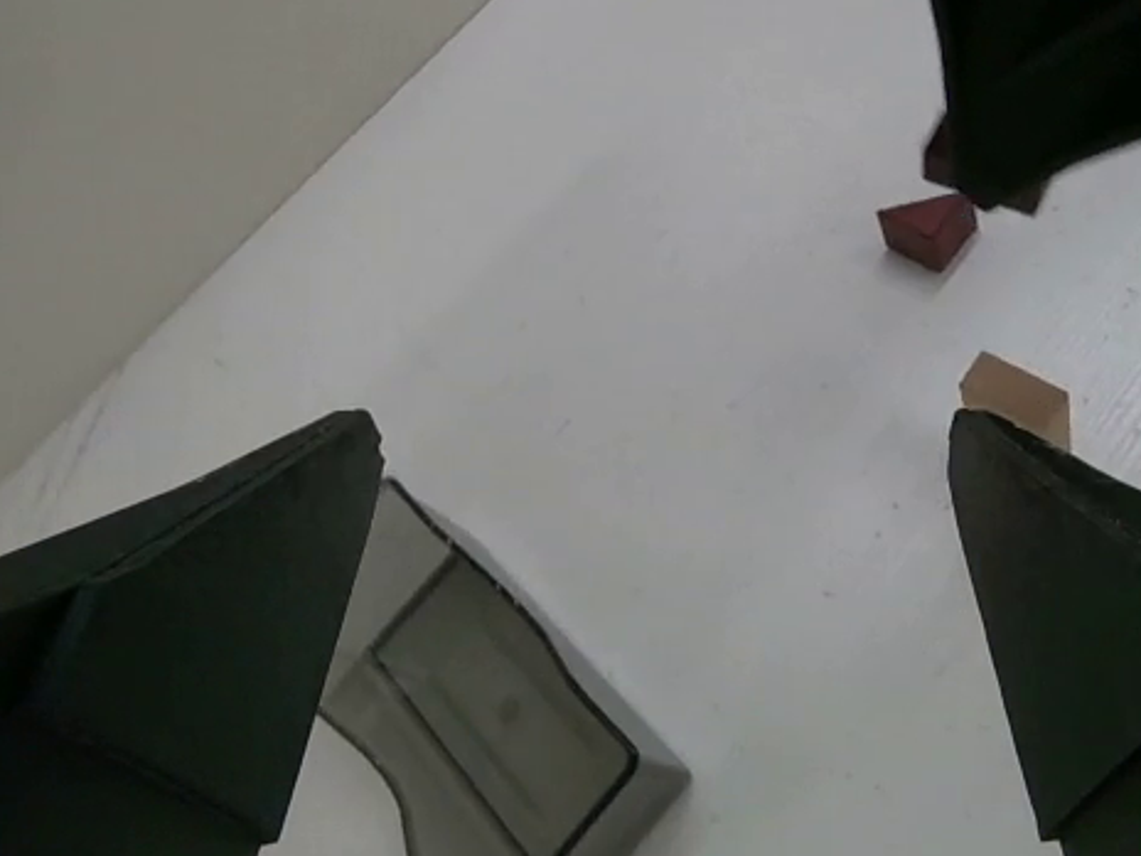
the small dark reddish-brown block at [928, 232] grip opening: 4 cm.
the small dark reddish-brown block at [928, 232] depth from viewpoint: 40 cm.
